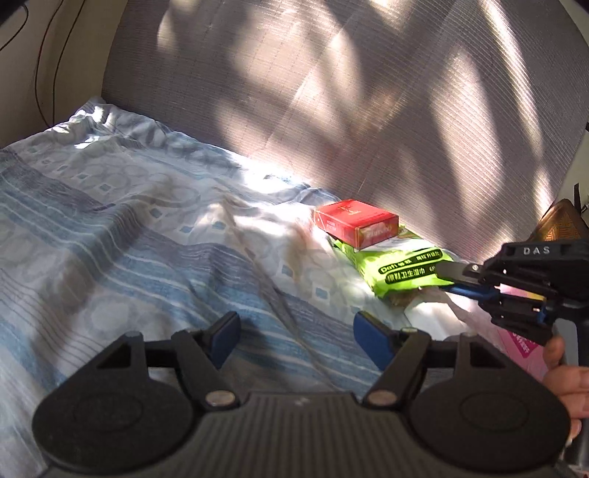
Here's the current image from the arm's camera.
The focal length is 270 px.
1. How far is the red box from where the picture was taken? (in centimeters) No need to be exact. Return JSON.
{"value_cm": 27}
2. Any bed in view? Return JSON.
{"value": true}
3. Can you tell how far the spot at pixel 258,350 is from the camera? (in centimeters) No need to be exact. Return JSON.
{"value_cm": 15}
4. Find a bright green wipes pack and give the pixel. Return JSON.
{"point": [401, 268]}
